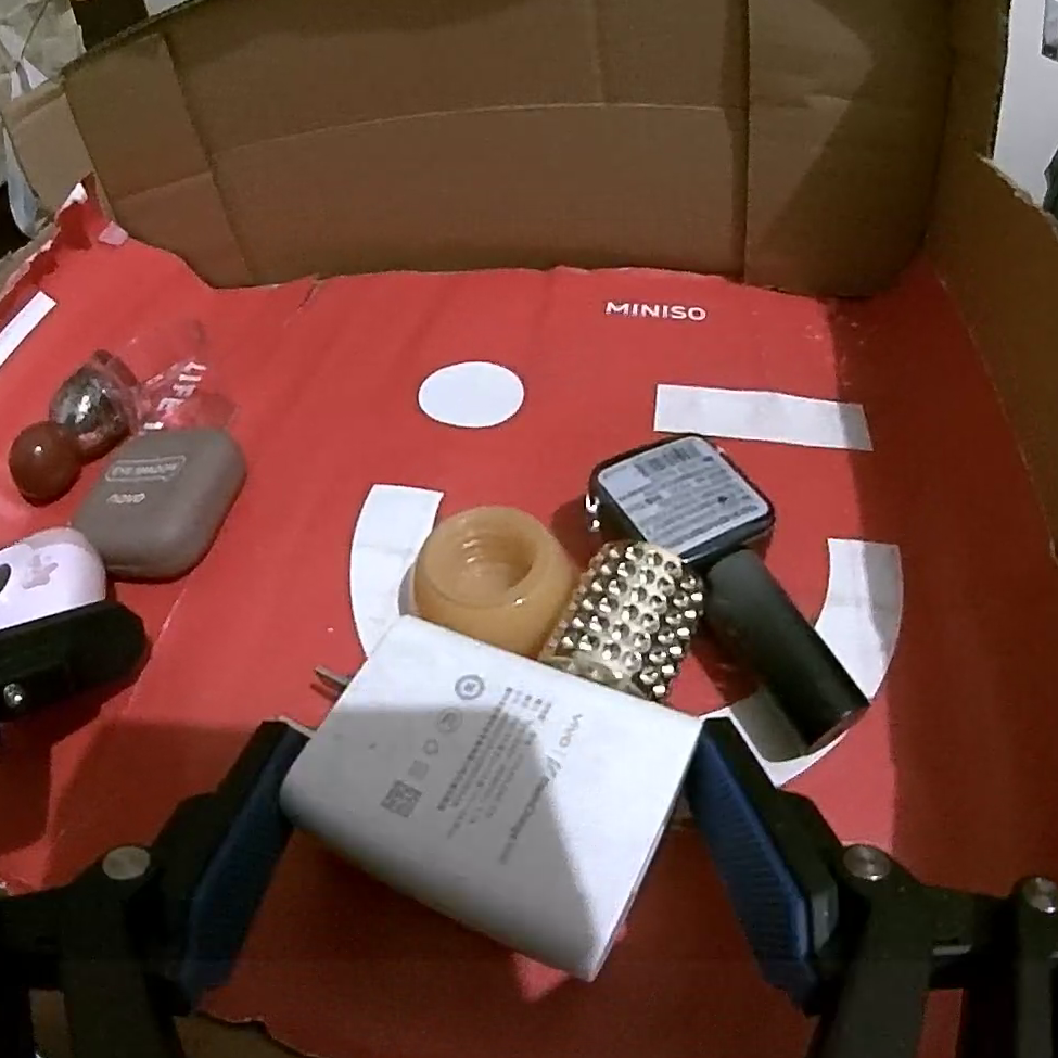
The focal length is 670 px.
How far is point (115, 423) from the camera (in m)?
0.204
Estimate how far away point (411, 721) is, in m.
0.105
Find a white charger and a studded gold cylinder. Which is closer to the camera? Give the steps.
White charger: at (491, 804), depth ~ 9.4 cm
Studded gold cylinder: at (626, 620), depth ~ 12.0 cm
Comparison: 9.4 < 12.0
Closer to the camera: white charger
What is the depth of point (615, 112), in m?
0.182
